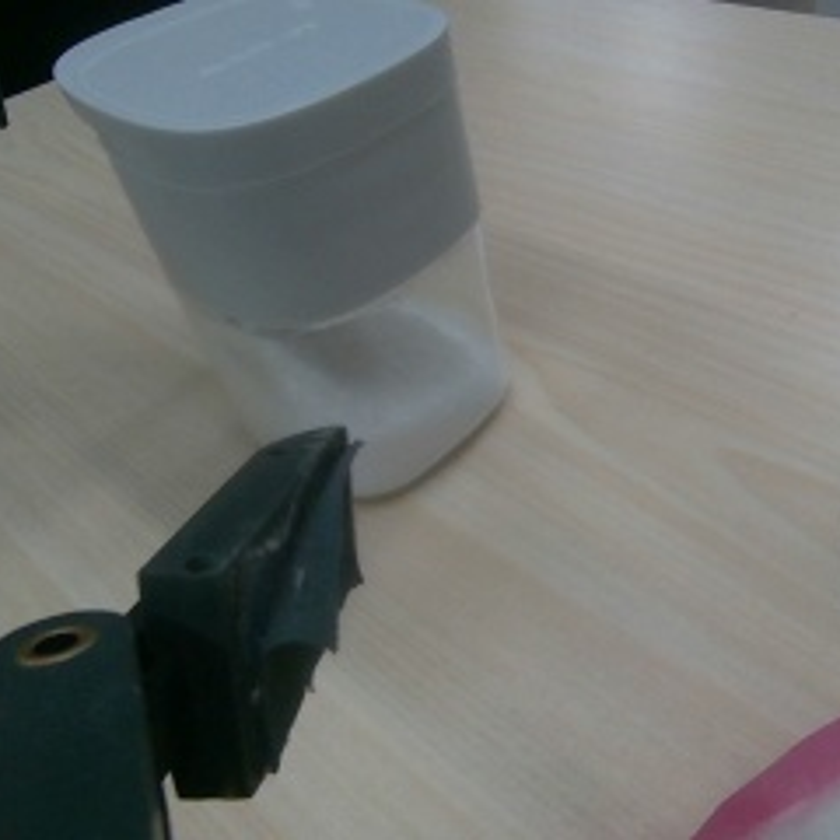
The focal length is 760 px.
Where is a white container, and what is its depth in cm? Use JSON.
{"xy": [271, 106], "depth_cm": 15.0}
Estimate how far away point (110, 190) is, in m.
0.39
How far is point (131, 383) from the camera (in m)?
0.28
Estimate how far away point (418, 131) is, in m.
0.17
